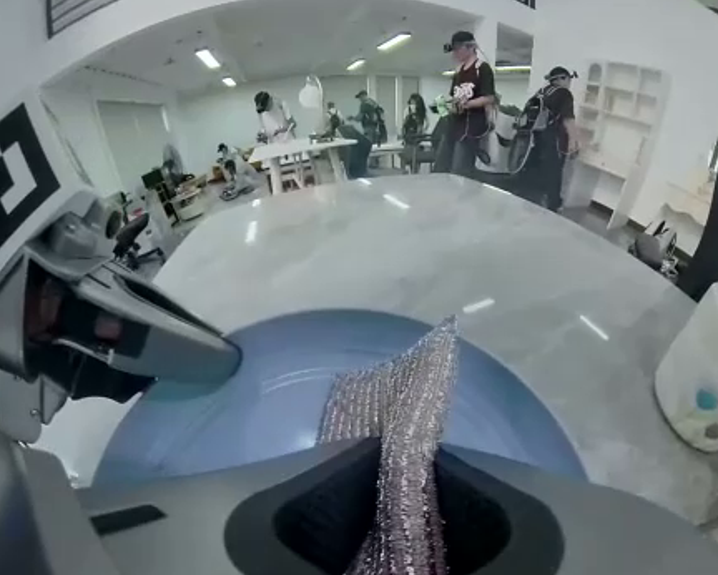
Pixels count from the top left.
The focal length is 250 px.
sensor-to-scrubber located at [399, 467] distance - 7.3 centimetres
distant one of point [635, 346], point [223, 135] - point [223, 135]
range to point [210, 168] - 431.9 centimetres
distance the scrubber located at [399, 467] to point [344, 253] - 26.0 centimetres
